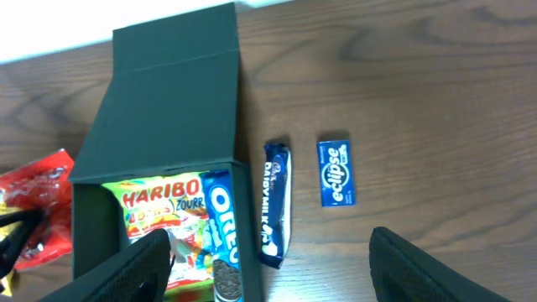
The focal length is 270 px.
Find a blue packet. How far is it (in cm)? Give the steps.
Location: (277, 175)
Opposite edges: (274, 267), (278, 143)
Apparent size = sqrt((278 - 274)^2 + (267 - 143)^2) = 124 px
True size: about 14.6 cm
Depth = focal length * true size / apparent size = 270 * 14.6 / 124 = 31.8 cm
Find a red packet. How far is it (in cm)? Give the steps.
Location: (36, 184)
Opposite edges: (34, 162), (52, 260)
Apparent size = sqrt((52 - 34)^2 + (260 - 162)^2) = 100 px
True size: about 13.6 cm
Depth = focal length * true size / apparent size = 270 * 13.6 / 100 = 36.7 cm
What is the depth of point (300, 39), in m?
0.374
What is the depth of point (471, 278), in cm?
30.1
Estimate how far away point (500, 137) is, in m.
0.315
